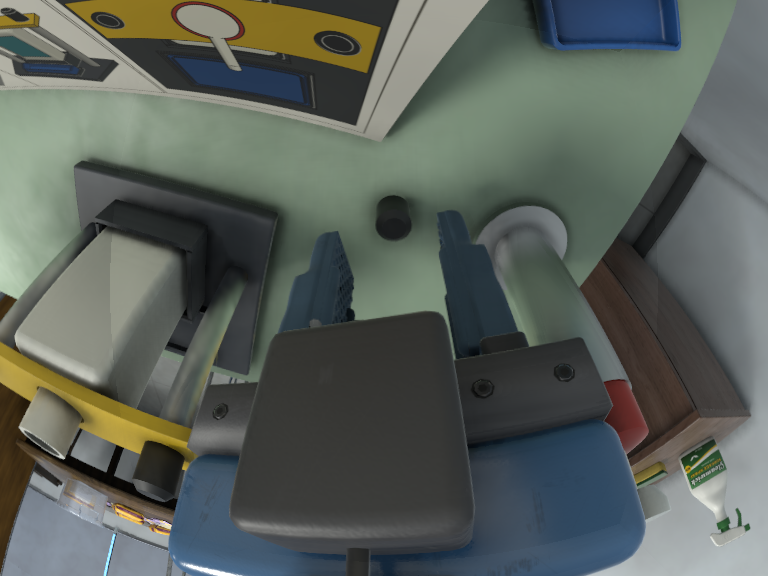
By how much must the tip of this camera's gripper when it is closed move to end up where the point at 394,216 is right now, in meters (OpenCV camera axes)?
(0.001, -0.016, 0.007)

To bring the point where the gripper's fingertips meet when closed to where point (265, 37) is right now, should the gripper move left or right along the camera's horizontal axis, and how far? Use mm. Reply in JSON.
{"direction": "left", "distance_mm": 34}

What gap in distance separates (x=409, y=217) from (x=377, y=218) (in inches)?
0.62

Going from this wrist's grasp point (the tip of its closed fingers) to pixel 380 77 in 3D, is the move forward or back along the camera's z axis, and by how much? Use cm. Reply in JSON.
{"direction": "back", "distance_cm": 7.3}

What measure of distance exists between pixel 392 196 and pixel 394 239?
0.024m

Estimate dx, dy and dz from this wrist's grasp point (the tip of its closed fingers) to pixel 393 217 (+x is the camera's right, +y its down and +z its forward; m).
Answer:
(0.001, -0.015, 0.007)

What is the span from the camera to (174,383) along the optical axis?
128 mm

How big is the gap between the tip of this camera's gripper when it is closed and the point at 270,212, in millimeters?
71

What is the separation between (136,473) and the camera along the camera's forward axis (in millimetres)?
93

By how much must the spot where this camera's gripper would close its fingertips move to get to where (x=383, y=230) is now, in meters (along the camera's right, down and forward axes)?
(-0.004, -0.009, 0.012)

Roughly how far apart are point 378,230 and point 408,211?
0.018 metres

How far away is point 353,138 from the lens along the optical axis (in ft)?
0.518

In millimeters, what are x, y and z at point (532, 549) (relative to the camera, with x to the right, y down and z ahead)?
(23, 41, 40)

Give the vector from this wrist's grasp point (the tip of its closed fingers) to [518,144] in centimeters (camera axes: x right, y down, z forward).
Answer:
(6.4, -5.4, 0.1)

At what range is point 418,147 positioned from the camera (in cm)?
16.1

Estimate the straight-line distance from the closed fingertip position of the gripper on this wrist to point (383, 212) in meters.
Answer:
0.020

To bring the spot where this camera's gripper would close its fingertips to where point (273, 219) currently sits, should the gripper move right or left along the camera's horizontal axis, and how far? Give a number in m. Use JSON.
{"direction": "left", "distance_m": 0.062}

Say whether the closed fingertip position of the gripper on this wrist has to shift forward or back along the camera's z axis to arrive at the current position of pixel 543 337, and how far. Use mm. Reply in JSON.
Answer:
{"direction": "back", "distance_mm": 24}

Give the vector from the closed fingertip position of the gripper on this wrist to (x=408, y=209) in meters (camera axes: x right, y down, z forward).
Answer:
(0.009, -0.021, 0.017)

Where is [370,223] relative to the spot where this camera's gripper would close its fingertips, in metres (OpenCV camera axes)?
(-0.011, -0.017, 0.032)
